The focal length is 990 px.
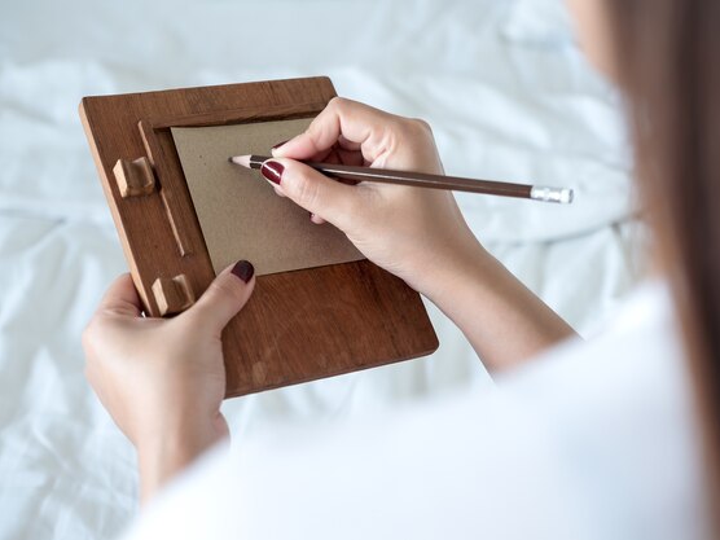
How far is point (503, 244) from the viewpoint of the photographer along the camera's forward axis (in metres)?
1.13

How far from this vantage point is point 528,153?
3.97ft

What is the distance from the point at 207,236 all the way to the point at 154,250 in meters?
0.04

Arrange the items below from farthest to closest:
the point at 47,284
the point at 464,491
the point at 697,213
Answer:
the point at 47,284 > the point at 464,491 > the point at 697,213

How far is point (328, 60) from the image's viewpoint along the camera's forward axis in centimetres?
141

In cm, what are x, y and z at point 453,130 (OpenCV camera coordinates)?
(12, -17, 123)

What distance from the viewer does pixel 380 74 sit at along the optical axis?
1316mm

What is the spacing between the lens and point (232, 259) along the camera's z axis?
711mm

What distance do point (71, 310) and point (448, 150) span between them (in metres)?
0.49

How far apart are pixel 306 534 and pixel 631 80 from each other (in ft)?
0.72

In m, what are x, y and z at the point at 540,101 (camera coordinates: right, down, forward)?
(0.24, -0.23, 1.34)

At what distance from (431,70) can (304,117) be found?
2.02 feet

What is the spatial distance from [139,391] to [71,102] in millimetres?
719

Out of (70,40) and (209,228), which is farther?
(70,40)

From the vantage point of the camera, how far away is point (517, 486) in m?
0.39

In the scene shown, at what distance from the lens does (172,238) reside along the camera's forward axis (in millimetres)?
699

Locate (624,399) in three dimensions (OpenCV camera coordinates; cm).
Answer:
(10, 5, 39)

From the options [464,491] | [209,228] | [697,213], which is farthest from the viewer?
[209,228]

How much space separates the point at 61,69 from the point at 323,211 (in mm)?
668

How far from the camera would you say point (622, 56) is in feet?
1.13

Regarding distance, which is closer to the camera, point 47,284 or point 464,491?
point 464,491

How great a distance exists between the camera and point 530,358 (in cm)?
70

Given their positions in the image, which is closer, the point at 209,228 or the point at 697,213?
the point at 697,213
